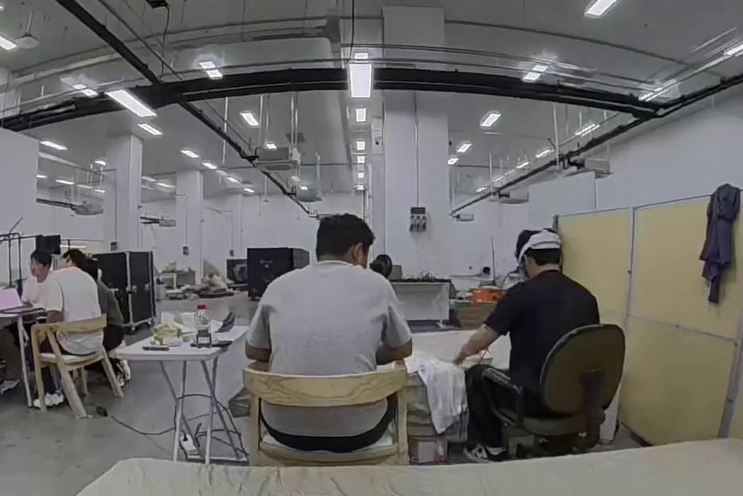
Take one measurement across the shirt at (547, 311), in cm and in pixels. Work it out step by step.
Physical size ≈ 41.6 cm
Endpoints: (510, 354), (575, 281)
Size in pixels = √((575 − 510)² + (354 − 281)²) = 98 px
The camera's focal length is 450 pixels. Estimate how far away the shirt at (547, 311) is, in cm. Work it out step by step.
Distance = focal length × physical size / size in pixels = 450 × 41.6 / 98 = 191.0 cm
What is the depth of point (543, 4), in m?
5.764
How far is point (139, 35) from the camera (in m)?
5.879
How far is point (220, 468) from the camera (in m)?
1.148
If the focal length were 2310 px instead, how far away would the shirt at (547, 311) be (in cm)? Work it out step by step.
Distance = focal length × physical size / size in pixels = 2310 × 41.6 / 98 = 980.6 cm
